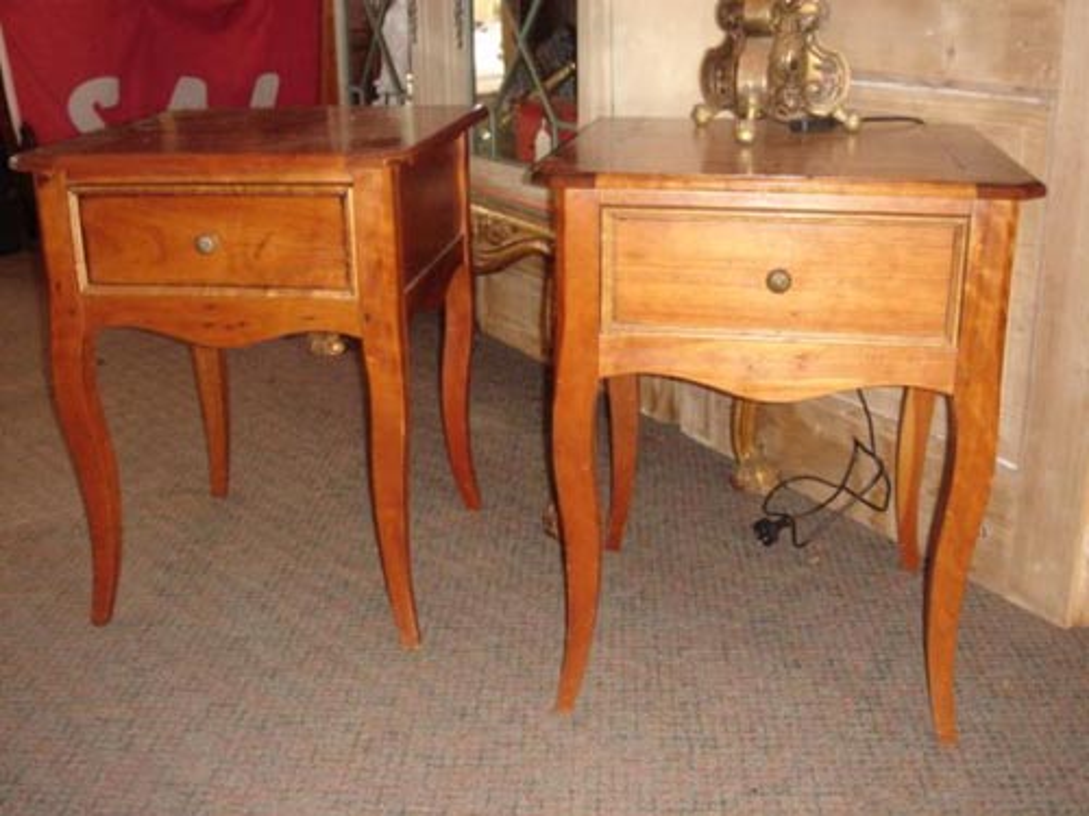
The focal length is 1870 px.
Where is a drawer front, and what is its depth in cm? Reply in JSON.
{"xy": [785, 273], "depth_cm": 188.4}
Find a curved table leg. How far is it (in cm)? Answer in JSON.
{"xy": [955, 547], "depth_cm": 196.8}
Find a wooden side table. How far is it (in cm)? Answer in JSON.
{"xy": [785, 312], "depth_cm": 189.8}
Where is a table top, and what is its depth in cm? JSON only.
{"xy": [787, 157], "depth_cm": 194.4}
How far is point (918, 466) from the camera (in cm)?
237.3
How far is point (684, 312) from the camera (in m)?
1.92
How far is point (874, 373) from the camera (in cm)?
190.0
